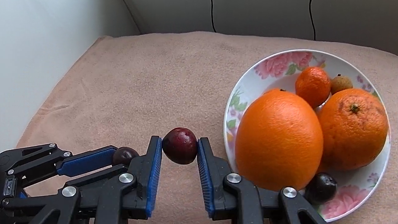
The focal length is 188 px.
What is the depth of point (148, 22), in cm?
53.1
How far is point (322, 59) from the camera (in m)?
0.164
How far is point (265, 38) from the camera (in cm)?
26.0
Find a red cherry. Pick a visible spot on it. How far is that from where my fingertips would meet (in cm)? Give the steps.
Where the fingertips would meet: pixel (178, 146), depth ≈ 12.9 cm
Red cherry: pixel (179, 149), depth ≈ 11.2 cm
Forward = object depth − fingertip depth = 11.2 − 12.9 = -1.7 cm
Right of the fingertips ≈ 0.0 cm
Down from the fingertips ≈ -0.3 cm
Distance = √(forward² + right² + down²) = √((-1.7)² + 0.0² + (-0.3)²) = 1.7 cm
